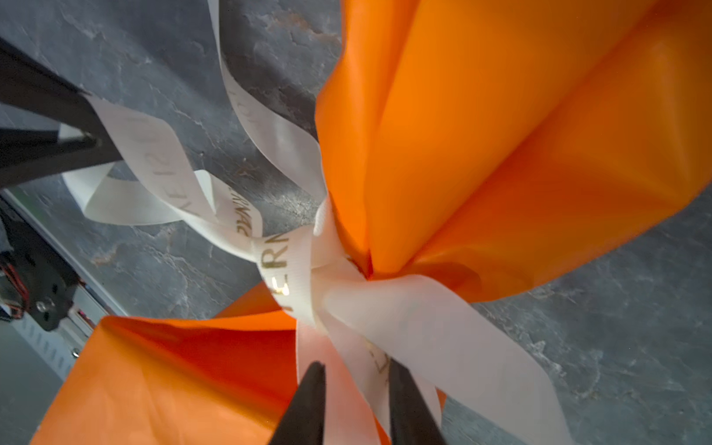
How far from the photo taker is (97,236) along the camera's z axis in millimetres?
246

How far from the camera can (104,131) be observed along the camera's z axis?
0.126 m

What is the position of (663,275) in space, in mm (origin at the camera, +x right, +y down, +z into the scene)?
(139, 22, 134)

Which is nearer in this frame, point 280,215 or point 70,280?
point 280,215

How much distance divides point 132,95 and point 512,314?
0.901 feet

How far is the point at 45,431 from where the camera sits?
0.121 metres

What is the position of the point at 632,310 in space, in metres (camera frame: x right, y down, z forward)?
(0.131, 0.039, 0.141)

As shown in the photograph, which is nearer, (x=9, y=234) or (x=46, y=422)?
(x=46, y=422)

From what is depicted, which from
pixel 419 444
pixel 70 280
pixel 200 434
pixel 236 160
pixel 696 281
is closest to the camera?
pixel 419 444

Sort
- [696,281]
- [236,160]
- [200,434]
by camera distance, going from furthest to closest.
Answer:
[236,160] > [696,281] > [200,434]

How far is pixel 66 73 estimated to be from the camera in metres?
0.218

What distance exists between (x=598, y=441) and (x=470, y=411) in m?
0.063

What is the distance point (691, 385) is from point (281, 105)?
24.4 cm

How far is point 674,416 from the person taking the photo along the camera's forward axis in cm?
14.6

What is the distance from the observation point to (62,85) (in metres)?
0.115

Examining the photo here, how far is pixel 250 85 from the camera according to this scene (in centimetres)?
17.4

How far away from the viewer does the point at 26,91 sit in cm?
10.3

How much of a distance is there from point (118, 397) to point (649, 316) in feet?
0.752

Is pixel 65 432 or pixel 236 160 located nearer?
pixel 65 432

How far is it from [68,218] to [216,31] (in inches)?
8.17

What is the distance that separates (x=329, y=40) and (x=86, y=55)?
18.9cm

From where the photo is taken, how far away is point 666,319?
0.138 m

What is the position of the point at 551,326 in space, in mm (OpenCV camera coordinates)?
(100, 50, 153)
